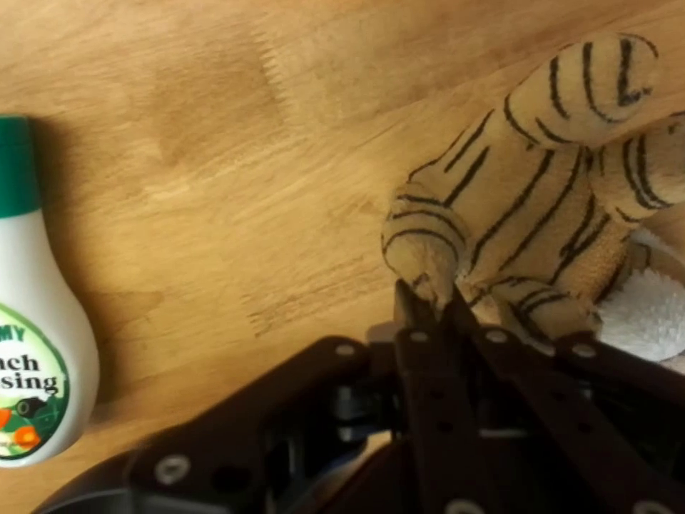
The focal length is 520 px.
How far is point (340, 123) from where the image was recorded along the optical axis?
0.705 feet

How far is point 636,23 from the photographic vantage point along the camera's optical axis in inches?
7.81

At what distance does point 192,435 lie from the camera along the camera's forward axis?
0.300 ft

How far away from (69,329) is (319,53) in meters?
0.156

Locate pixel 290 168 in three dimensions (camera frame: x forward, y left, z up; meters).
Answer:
(0.222, 0.022, 0.038)

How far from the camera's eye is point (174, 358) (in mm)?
254

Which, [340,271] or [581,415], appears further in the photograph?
[340,271]

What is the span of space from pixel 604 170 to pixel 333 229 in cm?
10.8

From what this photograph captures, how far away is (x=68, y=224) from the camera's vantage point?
0.769ft

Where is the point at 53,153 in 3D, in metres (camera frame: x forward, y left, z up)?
(0.224, 0.125, 0.045)

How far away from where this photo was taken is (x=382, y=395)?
0.122 meters

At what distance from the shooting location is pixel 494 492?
0.072 meters

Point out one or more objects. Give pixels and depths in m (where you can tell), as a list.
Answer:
- stuffed animal [519,192]
- bottle [9,307]: 0.207 m

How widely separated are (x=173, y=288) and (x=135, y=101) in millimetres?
84

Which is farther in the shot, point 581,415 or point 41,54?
point 41,54

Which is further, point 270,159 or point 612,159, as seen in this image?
point 270,159

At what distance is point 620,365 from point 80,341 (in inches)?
8.23

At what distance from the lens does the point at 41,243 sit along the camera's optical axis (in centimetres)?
21.8
